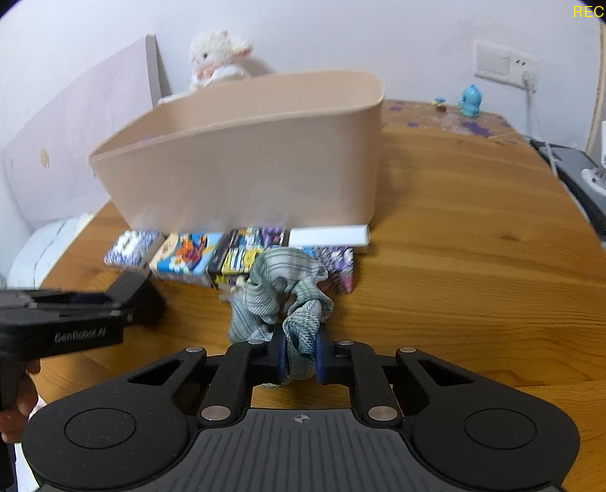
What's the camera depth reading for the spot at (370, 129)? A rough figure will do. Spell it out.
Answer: seventeen centimetres
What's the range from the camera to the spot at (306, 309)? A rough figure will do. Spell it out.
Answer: fourteen centimetres
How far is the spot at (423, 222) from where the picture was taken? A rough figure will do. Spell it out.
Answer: twenty-five centimetres
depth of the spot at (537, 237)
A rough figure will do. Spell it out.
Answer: twenty-two centimetres
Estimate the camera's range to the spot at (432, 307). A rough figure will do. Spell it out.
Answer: nineteen centimetres
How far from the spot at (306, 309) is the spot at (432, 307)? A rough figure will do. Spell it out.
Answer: eleven centimetres
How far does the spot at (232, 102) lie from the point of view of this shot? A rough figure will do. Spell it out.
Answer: thirty-four centimetres
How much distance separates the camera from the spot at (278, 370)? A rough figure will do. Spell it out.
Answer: nine centimetres
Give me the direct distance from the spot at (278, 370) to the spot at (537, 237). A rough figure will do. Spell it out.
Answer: twenty-nine centimetres
